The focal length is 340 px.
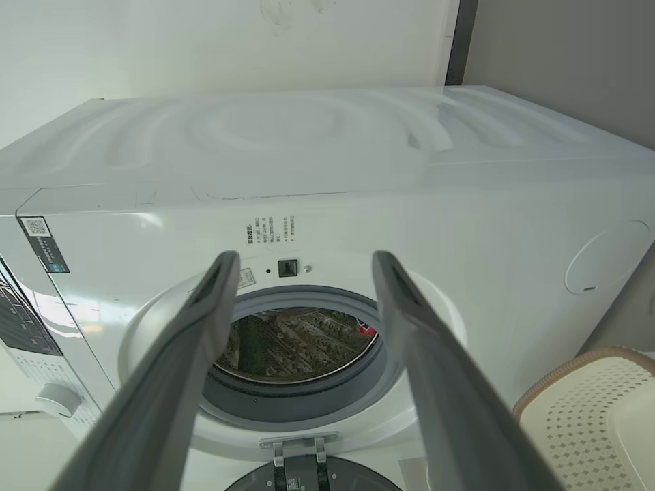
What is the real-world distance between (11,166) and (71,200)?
15.2 centimetres

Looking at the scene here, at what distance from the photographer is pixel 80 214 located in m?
0.285

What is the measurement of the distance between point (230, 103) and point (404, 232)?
0.460 m

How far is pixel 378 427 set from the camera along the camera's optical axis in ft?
2.075

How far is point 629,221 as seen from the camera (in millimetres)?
404

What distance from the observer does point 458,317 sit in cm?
44.9

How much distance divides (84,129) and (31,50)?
1.496 ft

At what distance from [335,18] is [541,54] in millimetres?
433

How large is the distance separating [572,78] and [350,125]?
1.257 ft

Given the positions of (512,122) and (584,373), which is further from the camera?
(512,122)

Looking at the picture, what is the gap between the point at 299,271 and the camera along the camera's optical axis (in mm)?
388

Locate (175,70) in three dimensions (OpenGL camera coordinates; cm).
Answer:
(-36.4, 41.9, -76.6)

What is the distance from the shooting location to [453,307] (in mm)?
436

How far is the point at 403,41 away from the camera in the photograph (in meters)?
0.812

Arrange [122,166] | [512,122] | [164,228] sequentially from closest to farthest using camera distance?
[164,228] → [122,166] → [512,122]

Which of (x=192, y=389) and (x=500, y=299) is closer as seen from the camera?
(x=192, y=389)

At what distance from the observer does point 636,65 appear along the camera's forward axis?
0.457m

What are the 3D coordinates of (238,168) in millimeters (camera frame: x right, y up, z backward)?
(-98, 85, -363)

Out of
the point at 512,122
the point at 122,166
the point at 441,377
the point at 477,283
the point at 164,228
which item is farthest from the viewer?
the point at 512,122

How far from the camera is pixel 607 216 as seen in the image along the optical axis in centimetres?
39.3

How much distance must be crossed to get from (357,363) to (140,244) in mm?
471

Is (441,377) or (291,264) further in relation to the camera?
(291,264)

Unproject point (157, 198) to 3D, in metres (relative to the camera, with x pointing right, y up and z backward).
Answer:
(-0.159, 0.045, -0.302)
